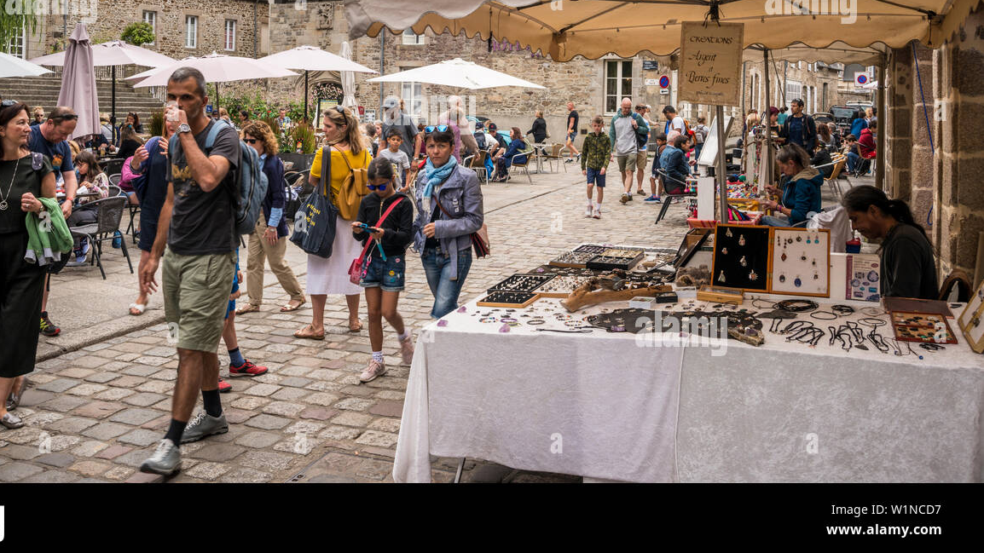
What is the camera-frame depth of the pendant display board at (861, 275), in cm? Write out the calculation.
Edges: (863, 254), (863, 300)
True size across the line of sight ≈ 22.9 cm
Apparent size = 300 - 254 = 46 px
Focal length ≈ 860 px
Depth = focal length * true size / apparent size = 860 * 22.9 / 46 = 428.1 cm
